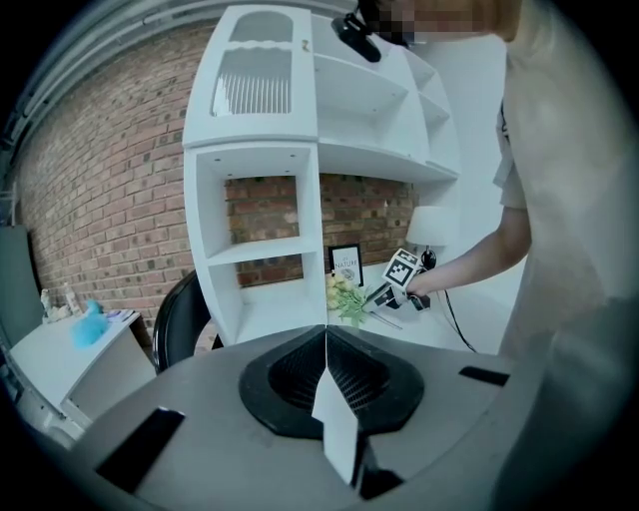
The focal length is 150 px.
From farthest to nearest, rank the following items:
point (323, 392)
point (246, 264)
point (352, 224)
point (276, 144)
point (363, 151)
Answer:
1. point (352, 224)
2. point (246, 264)
3. point (363, 151)
4. point (276, 144)
5. point (323, 392)

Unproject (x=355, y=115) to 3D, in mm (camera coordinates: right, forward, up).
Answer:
(151, 541, 641)

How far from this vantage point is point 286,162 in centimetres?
37.1

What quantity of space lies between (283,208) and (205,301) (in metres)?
0.440

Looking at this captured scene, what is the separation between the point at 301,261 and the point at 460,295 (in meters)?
0.726

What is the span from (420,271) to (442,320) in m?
0.225

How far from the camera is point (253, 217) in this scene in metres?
0.562

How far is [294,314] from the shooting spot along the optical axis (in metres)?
0.481

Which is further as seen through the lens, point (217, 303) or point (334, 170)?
point (334, 170)

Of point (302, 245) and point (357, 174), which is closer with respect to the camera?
point (302, 245)

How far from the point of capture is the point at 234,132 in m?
0.230

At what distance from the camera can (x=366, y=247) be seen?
0.784 meters

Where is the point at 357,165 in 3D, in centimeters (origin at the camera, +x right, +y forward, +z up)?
(12.3, 48.0, 31.4)

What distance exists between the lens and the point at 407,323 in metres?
0.409

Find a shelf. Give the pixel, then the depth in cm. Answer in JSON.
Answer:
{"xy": [261, 201], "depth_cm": 56.0}

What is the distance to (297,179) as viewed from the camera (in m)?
0.488

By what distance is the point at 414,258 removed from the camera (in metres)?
0.351

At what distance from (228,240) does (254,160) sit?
0.277 metres
